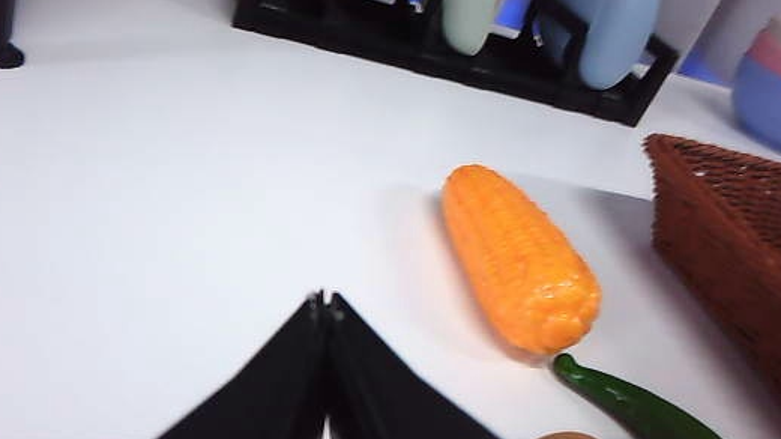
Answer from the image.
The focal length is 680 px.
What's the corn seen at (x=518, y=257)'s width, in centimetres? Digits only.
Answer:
5
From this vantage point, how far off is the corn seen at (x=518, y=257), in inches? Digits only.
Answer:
12
